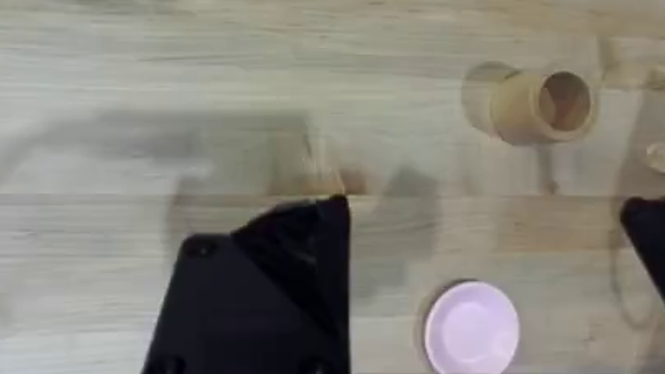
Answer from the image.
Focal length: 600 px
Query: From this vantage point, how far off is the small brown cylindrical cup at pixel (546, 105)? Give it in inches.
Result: 18.0 in
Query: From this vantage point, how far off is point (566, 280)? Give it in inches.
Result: 19.6 in
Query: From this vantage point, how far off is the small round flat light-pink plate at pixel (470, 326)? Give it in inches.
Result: 18.5 in
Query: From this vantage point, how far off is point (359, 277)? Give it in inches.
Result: 17.9 in
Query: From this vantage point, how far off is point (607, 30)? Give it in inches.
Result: 19.9 in
